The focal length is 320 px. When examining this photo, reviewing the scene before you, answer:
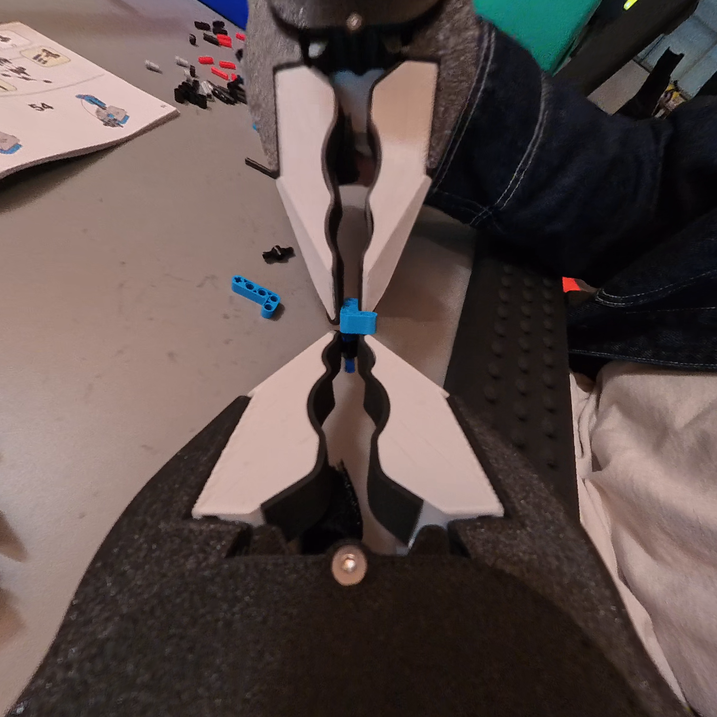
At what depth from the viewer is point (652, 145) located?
10.30 inches

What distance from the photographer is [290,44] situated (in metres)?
0.126

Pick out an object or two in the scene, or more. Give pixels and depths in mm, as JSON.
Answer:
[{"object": "blue L-shaped beam", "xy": [357, 316], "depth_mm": 132}, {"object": "open instruction booklet", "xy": [55, 103], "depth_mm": 214}, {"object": "grey table", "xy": [117, 370], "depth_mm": 152}, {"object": "black connector", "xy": [277, 254], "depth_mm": 221}]

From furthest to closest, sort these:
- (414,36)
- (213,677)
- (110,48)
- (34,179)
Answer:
(110,48)
(34,179)
(414,36)
(213,677)

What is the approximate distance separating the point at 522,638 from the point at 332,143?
0.161m

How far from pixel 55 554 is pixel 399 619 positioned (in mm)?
139

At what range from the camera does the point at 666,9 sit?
25.60 inches

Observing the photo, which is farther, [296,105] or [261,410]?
[296,105]

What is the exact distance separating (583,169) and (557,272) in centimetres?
10.3

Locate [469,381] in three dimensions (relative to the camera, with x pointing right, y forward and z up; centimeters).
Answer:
(7.4, 21.5, -1.5)

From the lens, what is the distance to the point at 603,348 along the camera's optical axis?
309 millimetres

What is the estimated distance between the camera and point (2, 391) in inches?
5.15

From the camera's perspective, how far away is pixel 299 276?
0.228 m

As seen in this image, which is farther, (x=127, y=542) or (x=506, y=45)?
(x=506, y=45)

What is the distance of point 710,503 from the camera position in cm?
20.6

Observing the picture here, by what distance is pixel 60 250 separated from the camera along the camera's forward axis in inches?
6.69

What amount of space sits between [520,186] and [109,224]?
0.928 ft

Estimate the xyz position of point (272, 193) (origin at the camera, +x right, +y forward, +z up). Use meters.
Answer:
(-0.071, 0.261, 0.136)
